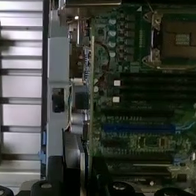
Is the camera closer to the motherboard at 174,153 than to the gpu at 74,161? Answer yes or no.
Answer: No.
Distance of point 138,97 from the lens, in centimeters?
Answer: 39 cm.
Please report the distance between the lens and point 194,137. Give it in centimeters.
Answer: 40 cm.
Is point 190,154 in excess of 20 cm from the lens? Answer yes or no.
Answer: Yes.
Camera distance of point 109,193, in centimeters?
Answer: 11 cm.
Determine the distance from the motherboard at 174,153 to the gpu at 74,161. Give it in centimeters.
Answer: 28 cm.
